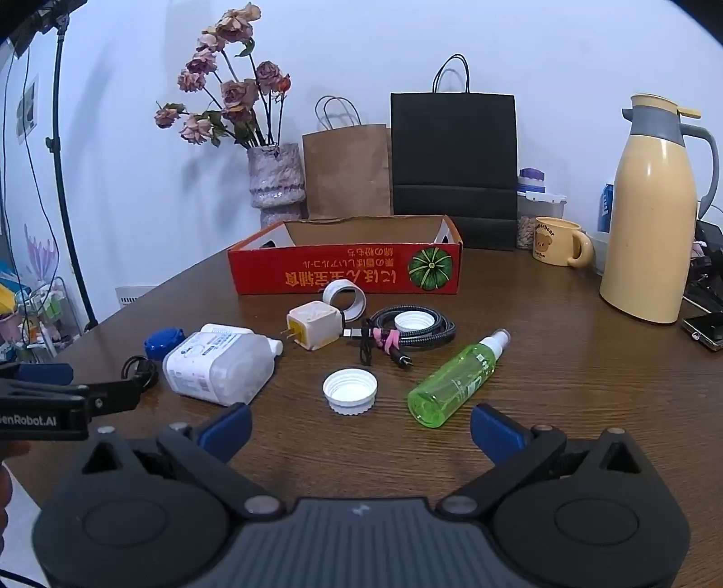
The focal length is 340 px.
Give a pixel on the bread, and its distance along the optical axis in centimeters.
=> I can't find the bread in this picture.
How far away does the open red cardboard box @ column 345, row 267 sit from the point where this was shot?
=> Relative to the camera, the open red cardboard box @ column 345, row 267 sits at a depth of 43 cm.
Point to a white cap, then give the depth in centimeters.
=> column 350, row 391, 24 cm
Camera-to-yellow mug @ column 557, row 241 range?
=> In camera coordinates, the yellow mug @ column 557, row 241 has a depth of 51 cm.
